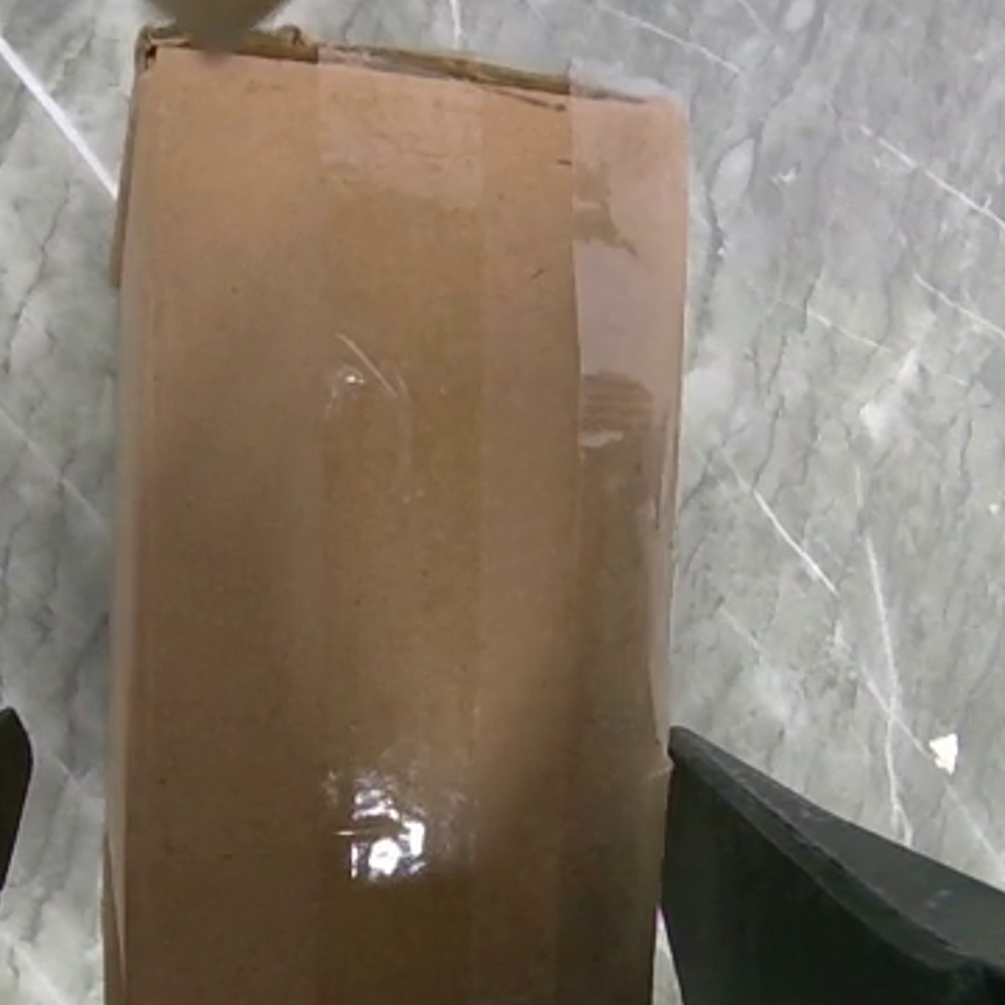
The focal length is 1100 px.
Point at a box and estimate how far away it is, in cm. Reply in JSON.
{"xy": [406, 266], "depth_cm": 11.5}
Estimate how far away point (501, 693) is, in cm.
11.9
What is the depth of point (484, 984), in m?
0.12
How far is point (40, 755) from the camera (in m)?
0.21
